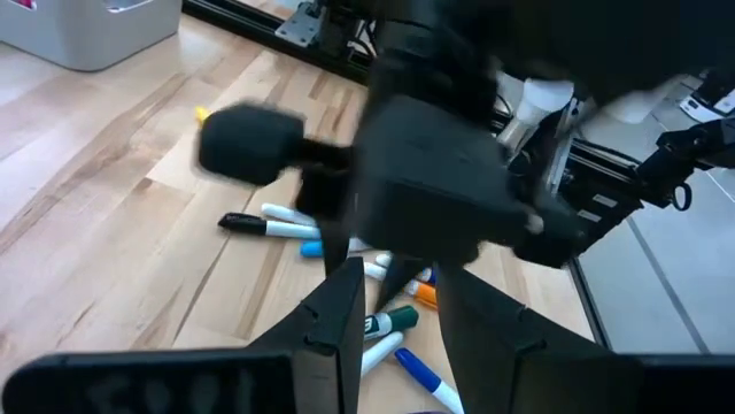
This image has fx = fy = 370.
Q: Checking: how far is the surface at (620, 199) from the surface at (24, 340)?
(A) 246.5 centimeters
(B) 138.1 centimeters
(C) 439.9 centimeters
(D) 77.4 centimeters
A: D
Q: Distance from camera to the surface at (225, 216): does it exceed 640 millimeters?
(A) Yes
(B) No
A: B
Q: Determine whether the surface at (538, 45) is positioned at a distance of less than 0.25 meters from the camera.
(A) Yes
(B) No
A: A
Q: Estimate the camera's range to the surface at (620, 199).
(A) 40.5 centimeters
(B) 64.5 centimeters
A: B
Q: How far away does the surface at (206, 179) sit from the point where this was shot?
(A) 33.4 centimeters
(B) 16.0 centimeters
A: A
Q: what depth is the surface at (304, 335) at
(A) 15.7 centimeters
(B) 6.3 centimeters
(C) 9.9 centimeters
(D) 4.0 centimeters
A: B
